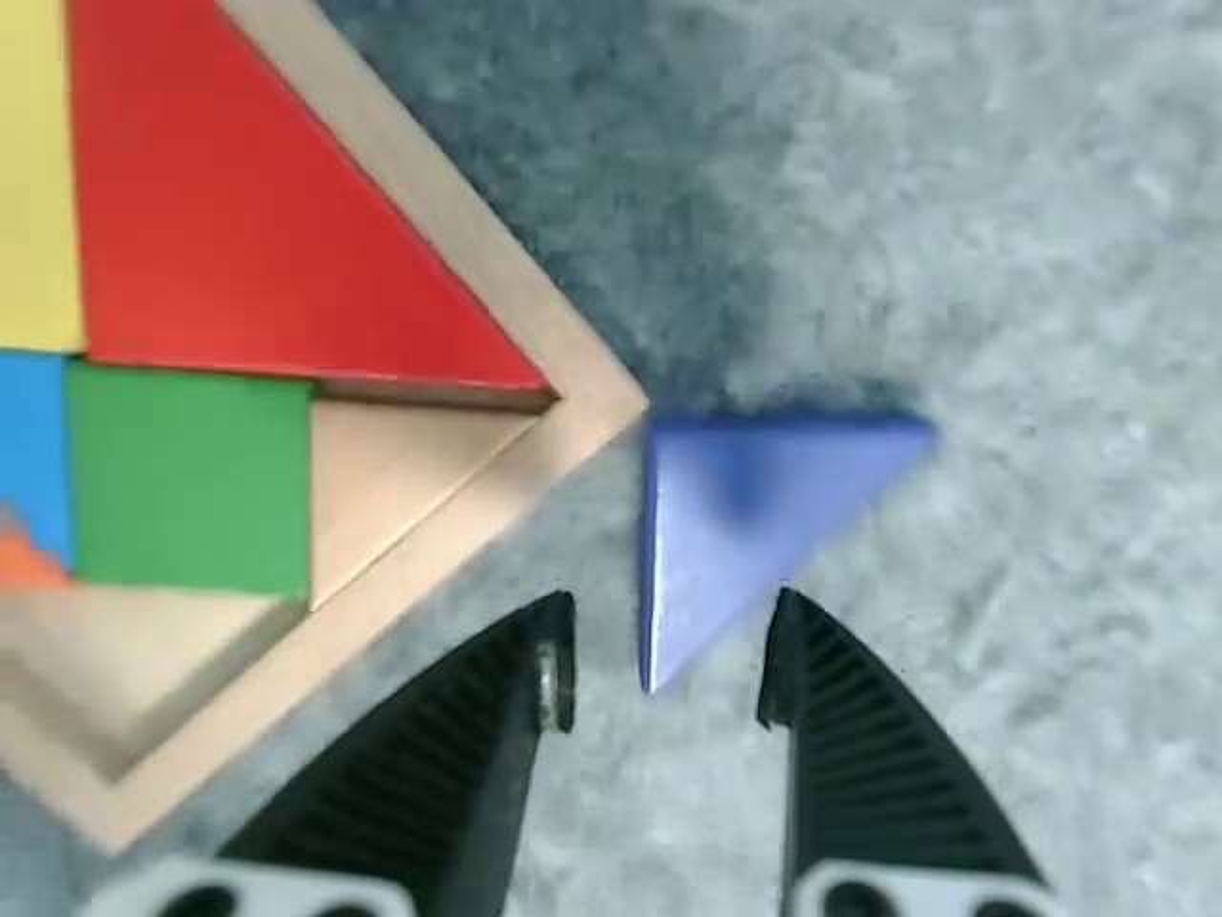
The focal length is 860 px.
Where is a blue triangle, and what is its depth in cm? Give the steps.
Position in the image: (736, 507)
Edge pixels: (664, 411), (796, 566)
Size in pixels = √((796 - 664)² + (566 - 411)²) = 204 px
Physical size ≈ 3.5 cm
Depth = focal length × physical size / size in pixels = 860 × 3.5 / 204 = 14.8 cm
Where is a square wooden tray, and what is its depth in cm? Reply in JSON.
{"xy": [594, 390], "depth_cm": 13.3}
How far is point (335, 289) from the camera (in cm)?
12.6
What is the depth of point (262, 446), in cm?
13.1
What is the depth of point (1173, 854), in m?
0.168
